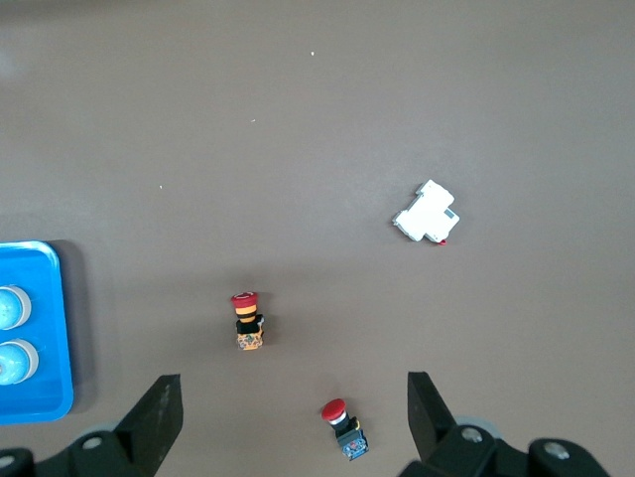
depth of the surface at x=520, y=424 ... 56 cm.
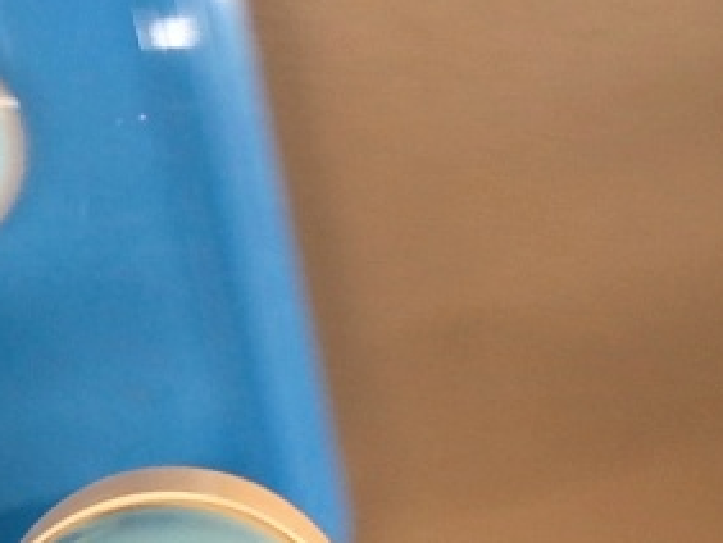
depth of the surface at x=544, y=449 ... 34 cm.
